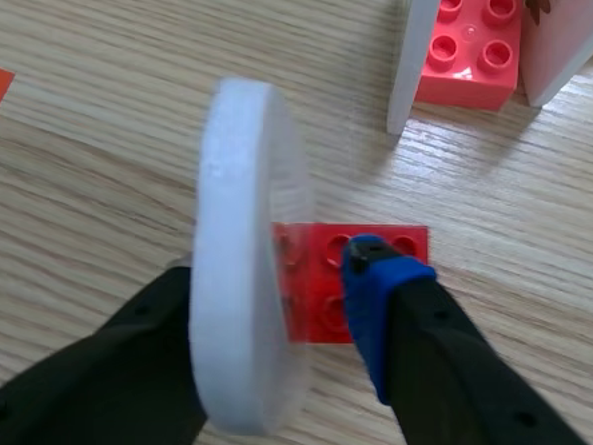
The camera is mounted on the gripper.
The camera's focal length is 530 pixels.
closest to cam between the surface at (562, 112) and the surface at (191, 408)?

the surface at (191, 408)

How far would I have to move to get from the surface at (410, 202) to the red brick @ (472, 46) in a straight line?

around 53 mm

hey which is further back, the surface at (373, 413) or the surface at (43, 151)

the surface at (43, 151)

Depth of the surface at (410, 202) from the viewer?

around 171 mm

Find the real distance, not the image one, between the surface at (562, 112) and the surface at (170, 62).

around 136 mm

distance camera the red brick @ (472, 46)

around 159 mm

